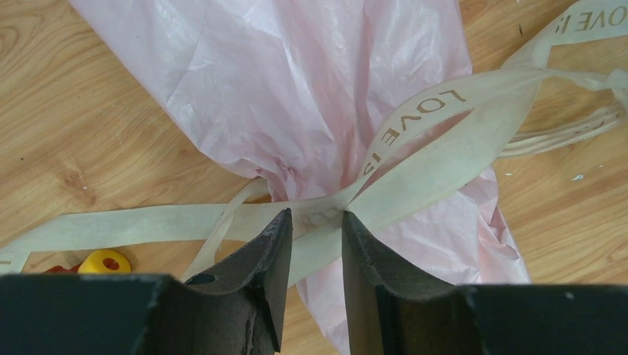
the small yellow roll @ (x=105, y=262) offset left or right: Left 13.7 centimeters
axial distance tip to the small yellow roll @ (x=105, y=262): 0.7 centimeters
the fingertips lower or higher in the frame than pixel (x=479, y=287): Higher
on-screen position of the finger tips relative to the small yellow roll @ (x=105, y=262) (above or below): Above
